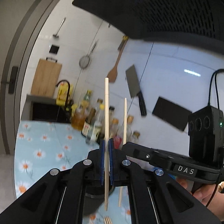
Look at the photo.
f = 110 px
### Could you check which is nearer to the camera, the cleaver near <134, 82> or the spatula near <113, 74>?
the cleaver

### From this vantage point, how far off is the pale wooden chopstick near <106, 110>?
Maybe 142 mm.

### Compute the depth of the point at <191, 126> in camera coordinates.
Somewhere near 154 mm.

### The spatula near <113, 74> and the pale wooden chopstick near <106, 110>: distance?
I get 592 mm.

